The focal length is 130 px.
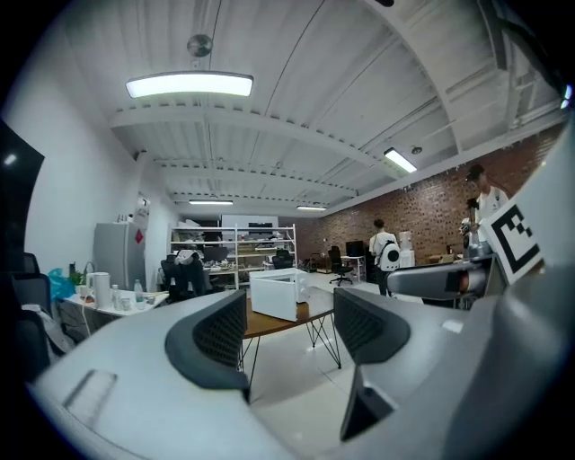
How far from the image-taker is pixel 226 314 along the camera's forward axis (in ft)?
0.203

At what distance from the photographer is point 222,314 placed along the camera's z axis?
0.059m

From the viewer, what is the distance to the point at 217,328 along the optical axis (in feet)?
0.177

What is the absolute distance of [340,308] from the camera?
0.251ft

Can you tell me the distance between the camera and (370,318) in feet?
0.172
